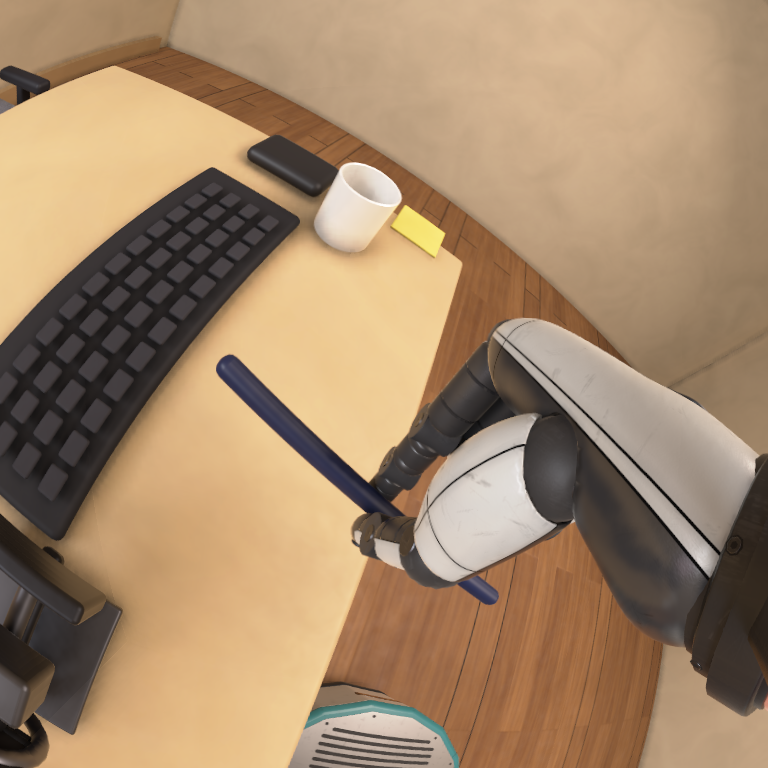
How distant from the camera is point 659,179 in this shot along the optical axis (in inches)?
66.39

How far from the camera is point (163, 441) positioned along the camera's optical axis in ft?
0.948

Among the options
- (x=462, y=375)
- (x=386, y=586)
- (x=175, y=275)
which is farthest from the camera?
(x=386, y=586)

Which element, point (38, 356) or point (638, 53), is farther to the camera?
point (638, 53)

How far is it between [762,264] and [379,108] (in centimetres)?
292.1

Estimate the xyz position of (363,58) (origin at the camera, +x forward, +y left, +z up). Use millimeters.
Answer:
(1726, 125, 1990)

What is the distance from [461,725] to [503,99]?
9.804 feet

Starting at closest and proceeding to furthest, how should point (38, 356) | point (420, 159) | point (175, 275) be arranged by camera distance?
point (38, 356), point (175, 275), point (420, 159)

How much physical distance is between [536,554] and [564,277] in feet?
6.475

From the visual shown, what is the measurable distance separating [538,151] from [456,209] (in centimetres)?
68.9

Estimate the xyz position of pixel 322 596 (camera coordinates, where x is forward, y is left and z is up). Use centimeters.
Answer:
(29.9, 5.5, -18.9)

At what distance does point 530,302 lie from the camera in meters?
2.273

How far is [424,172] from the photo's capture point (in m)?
2.254

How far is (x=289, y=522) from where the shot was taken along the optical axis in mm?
316

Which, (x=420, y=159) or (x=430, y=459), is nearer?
(x=430, y=459)

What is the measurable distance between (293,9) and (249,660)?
2.904m

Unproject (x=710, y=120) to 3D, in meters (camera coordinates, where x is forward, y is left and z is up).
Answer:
(1.243, -1.914, 1.545)

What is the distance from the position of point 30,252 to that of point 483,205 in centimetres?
252.6

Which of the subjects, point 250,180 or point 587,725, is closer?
point 250,180

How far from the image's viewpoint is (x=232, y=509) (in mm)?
296

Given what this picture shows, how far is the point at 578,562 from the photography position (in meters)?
1.523

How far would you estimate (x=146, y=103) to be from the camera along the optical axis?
0.441 meters

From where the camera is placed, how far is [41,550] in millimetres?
156
